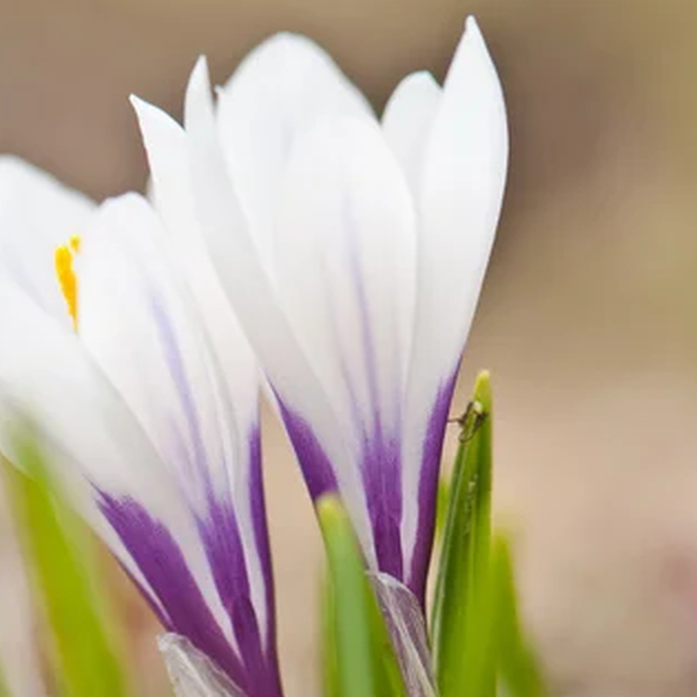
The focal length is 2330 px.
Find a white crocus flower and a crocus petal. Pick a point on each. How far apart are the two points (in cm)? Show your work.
White crocus flower: pixel (118, 403), depth ≈ 17.5 cm
Crocus petal: pixel (452, 259), depth ≈ 17.5 cm
Gap in the image plane ≈ 2.7 cm
Depth gap = 17.5 - 17.5 = 0.0 cm
Total distance = sqrt(gap in the image plane^2 + depth gap^2) = sqrt(2.7^2 + 0.0^2) = 2.7 cm
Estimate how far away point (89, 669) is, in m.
0.151
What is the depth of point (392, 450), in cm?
18.0
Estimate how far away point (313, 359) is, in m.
0.175
